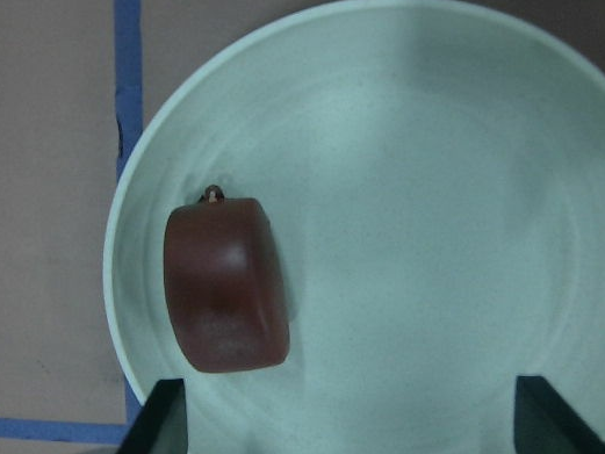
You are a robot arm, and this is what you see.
### In the picture, would the pale green round plate @ x=460, y=186 be moved right or left to get to the glossy dark reddish-brown oblong bun?
left

### Vertical direction only, in the image: which way is the pale green round plate @ x=460, y=186 from the glossy dark reddish-brown oblong bun, up or down?
up

### Does a forward move of 6.1cm leave the gripper's fingertips short of the pale green round plate @ x=460, y=186? (yes/no)
no

